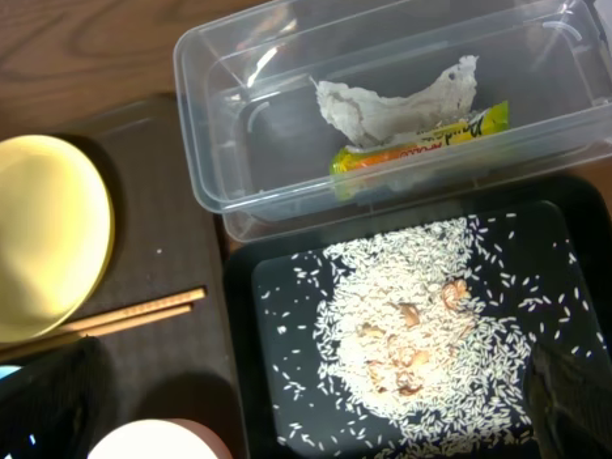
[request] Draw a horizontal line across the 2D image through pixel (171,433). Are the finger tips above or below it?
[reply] above
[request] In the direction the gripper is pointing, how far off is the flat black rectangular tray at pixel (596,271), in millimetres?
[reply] roughly 184 millimetres
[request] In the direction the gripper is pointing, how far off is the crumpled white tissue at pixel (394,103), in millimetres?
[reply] roughly 273 millimetres
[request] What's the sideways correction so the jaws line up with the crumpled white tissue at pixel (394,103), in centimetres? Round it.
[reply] right: 6 centimetres
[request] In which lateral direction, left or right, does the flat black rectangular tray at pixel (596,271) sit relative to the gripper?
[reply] right
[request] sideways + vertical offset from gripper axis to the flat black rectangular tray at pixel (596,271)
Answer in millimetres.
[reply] right: 200 millimetres, down: 83 millimetres
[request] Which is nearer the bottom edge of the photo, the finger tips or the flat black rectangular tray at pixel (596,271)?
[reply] the finger tips
